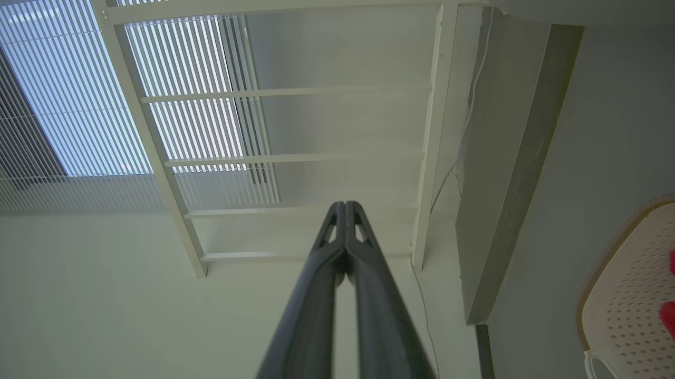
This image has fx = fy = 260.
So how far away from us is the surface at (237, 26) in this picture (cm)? 67.9
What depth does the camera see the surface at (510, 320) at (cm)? 77.5
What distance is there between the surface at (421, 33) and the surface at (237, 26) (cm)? 55.7
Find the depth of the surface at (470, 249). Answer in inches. 34.5
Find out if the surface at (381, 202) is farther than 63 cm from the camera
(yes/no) yes
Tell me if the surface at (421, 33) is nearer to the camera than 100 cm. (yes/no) yes
